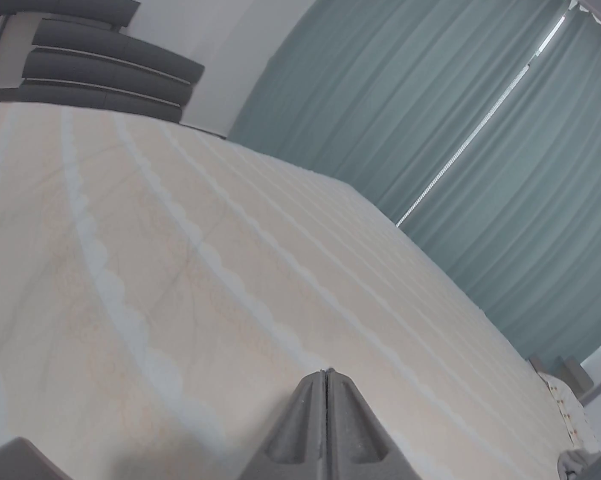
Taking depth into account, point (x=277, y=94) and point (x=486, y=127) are 1529 millimeters apart.
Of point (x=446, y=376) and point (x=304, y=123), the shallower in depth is point (x=446, y=376).
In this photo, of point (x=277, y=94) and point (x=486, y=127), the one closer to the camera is point (x=486, y=127).
